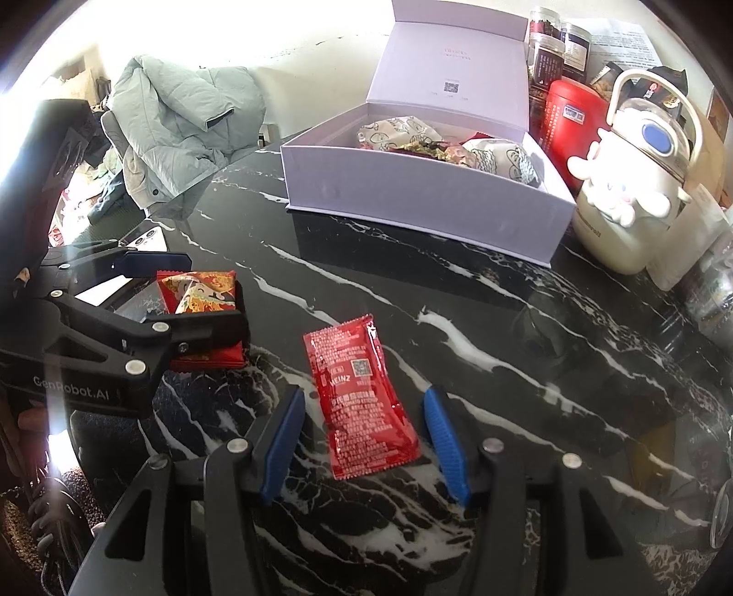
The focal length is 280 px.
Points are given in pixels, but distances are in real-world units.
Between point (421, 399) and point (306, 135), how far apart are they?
9.00 inches

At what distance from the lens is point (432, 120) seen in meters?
0.302

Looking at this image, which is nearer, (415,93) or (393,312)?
(393,312)

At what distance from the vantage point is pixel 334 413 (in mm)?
120

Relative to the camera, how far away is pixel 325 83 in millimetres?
575

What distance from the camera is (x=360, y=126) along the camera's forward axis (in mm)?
306

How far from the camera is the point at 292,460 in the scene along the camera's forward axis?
111 mm

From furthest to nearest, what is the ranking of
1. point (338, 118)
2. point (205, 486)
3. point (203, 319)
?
1. point (338, 118)
2. point (203, 319)
3. point (205, 486)

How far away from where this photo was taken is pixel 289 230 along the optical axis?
209 mm

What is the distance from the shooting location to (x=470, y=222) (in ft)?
0.608

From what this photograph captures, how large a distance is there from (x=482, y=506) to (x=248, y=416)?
0.108m

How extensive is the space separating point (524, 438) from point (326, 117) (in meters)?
0.865

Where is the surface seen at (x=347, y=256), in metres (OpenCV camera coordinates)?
(-0.011, -0.042, 0.188)

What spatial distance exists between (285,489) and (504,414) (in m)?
0.109

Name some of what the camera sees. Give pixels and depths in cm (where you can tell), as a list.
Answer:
- red Heinz ketchup sachet [362, 399]: 12.2 cm
- grey jacket [174, 133]: 52.4 cm
- white cartoon kettle [628, 202]

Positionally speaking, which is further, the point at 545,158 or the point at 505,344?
the point at 545,158

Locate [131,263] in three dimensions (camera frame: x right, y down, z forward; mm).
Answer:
(-151, -35, 134)

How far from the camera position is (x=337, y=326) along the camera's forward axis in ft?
0.476
